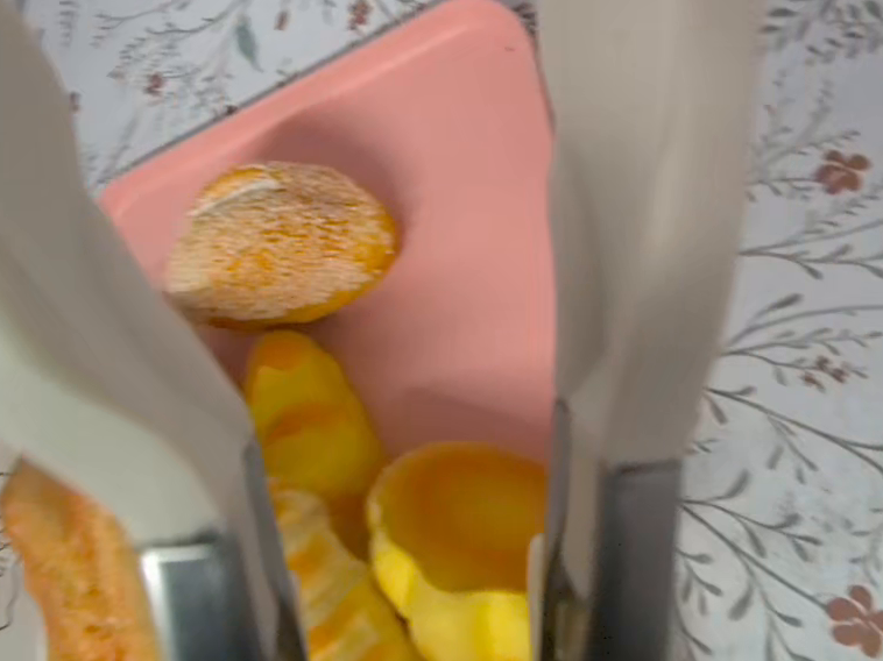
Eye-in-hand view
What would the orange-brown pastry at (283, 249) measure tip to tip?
9.2 centimeters
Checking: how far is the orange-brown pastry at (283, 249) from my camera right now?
29.9 centimeters
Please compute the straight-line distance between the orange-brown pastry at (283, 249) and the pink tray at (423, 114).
8.1 centimeters
